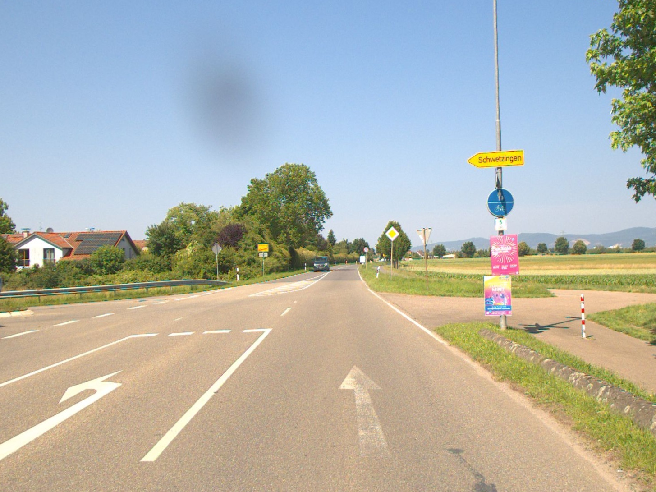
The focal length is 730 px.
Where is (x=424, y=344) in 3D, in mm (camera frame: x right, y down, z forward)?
(1652, 1614, 12394)

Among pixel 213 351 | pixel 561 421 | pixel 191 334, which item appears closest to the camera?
pixel 561 421

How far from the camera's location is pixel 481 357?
34.5ft

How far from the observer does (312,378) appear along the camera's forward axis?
30.2 feet

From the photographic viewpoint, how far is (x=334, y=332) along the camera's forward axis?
1475cm

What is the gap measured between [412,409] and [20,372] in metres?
6.46

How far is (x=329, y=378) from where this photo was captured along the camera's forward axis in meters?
9.20

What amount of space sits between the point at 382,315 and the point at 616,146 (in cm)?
875

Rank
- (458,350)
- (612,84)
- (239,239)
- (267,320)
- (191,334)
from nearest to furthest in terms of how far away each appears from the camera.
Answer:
(458,350), (612,84), (191,334), (267,320), (239,239)

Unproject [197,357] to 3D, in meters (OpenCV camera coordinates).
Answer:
(-2.05, 1.66, 11.50)

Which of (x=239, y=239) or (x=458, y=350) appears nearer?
(x=458, y=350)

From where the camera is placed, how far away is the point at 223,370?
9933 mm

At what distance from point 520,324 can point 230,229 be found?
63779 mm

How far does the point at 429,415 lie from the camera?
22.6 feet

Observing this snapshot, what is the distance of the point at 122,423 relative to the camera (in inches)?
271

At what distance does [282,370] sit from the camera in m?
10.0

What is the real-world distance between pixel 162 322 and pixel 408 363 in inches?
403

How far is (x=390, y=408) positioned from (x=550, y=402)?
1661mm

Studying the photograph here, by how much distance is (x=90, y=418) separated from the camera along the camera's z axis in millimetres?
7223

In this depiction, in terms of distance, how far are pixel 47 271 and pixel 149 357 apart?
74.7 metres

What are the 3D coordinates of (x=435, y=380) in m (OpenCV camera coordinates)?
(1.33, 1.58, 8.91)

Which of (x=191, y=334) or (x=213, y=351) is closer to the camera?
(x=213, y=351)

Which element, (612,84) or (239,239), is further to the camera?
(239,239)
